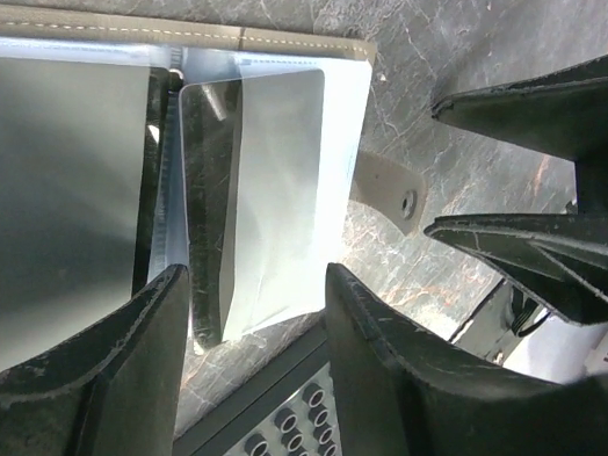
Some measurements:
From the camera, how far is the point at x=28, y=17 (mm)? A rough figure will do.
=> ~105 millimeters.
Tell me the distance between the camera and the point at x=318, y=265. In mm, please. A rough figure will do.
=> ~196 millimeters.
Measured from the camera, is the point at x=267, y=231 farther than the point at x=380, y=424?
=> Yes.
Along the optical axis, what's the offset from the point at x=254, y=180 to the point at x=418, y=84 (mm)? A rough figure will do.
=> ~62 millimeters.
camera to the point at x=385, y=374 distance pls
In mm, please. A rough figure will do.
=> ~78 millimeters.
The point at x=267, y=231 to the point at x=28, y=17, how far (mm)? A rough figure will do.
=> ~91 millimeters.
